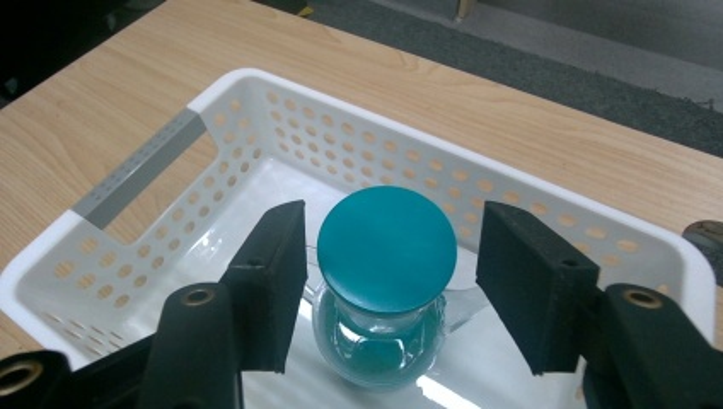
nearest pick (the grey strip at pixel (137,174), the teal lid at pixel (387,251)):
the teal lid
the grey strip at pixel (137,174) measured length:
0.078 m
